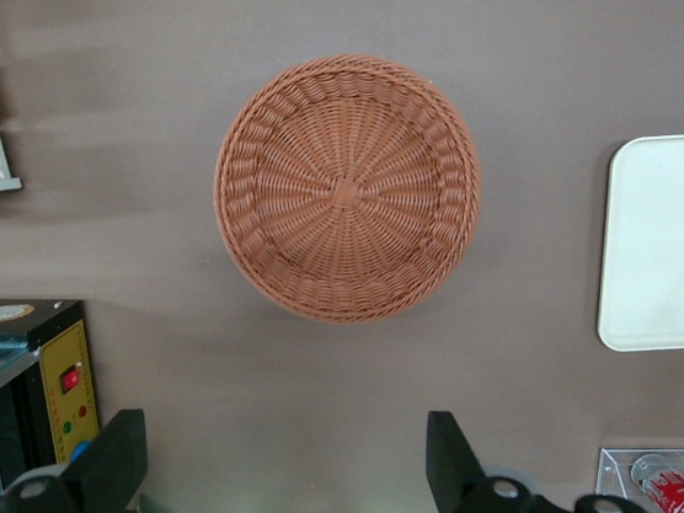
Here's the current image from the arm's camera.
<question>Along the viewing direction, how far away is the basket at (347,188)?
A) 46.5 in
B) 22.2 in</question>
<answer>B) 22.2 in</answer>
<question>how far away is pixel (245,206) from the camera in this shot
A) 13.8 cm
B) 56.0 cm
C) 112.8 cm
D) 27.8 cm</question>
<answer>B) 56.0 cm</answer>
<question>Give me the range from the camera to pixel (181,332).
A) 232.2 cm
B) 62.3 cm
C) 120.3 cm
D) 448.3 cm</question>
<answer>B) 62.3 cm</answer>
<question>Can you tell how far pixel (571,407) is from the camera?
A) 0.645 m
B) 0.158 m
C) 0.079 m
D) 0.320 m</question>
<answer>A) 0.645 m</answer>
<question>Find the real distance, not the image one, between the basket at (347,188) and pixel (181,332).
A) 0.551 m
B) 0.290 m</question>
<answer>B) 0.290 m</answer>
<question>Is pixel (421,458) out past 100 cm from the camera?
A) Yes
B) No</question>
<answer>B) No</answer>
